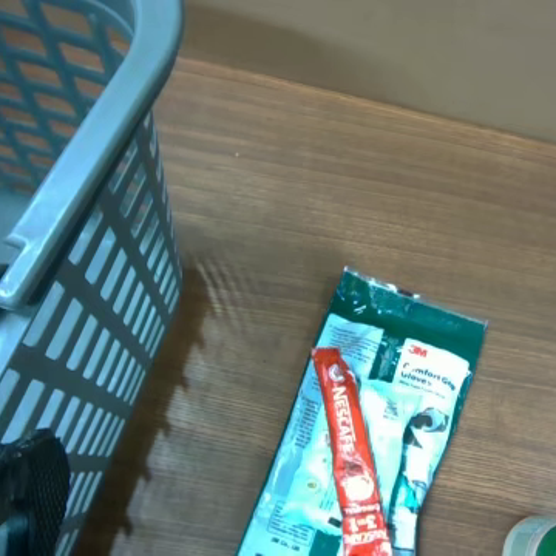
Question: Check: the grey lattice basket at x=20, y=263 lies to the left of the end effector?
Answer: yes

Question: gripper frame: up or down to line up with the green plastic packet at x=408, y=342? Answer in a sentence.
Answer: In the end effector's frame, the vertical direction toward the green plastic packet at x=408, y=342 is down.

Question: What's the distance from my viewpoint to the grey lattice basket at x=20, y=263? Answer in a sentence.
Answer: The depth at the grey lattice basket at x=20, y=263 is 0.150 metres.

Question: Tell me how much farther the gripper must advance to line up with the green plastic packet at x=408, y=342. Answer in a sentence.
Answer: Projected onto the approach axis, the distance from the fingertips to the green plastic packet at x=408, y=342 comes to 0.294 metres.

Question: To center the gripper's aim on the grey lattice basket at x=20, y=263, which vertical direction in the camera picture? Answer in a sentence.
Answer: In my own camera frame, to point at the grey lattice basket at x=20, y=263 I have to go up.

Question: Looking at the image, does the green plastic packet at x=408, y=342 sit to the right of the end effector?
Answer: yes

